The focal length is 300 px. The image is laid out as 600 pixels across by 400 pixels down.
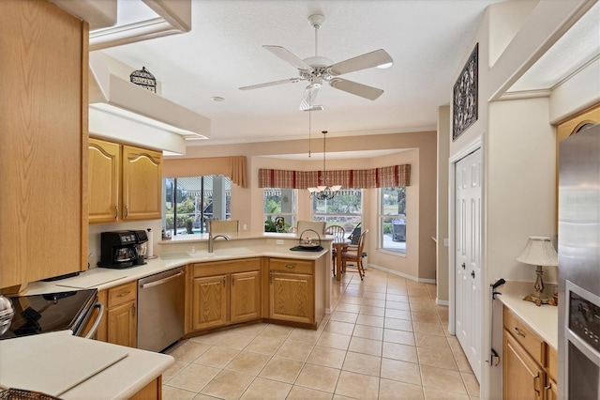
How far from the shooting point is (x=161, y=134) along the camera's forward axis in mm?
3041

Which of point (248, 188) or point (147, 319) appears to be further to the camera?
point (248, 188)

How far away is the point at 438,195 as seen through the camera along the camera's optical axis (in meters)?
4.24

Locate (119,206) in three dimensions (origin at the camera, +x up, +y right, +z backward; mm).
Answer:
(-55, -1638, -2689)

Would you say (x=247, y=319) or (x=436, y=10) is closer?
(x=436, y=10)

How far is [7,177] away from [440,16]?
2596 mm

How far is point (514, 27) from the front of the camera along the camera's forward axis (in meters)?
2.02

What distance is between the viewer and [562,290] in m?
1.08

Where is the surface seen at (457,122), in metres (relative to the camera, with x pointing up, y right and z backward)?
(0.77, 1.56, -2.94)

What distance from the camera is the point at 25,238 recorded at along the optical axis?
81cm

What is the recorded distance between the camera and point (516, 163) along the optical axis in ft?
6.54

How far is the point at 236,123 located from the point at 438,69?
3362 millimetres

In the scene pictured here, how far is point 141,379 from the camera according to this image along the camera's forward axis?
1.05m

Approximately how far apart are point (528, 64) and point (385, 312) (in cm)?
327

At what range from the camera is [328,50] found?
2654 millimetres

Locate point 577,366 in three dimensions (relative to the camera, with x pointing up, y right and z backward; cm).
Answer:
(-57, 95, -102)

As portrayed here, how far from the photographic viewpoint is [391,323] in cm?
358

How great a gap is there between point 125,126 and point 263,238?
2.11 meters

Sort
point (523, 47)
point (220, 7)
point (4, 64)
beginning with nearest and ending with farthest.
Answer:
1. point (4, 64)
2. point (523, 47)
3. point (220, 7)

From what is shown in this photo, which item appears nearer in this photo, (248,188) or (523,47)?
(523,47)

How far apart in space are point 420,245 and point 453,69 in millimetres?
3311

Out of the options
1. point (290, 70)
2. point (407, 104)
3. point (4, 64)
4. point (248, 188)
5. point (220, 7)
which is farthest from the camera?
point (248, 188)

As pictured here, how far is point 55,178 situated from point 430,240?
552cm
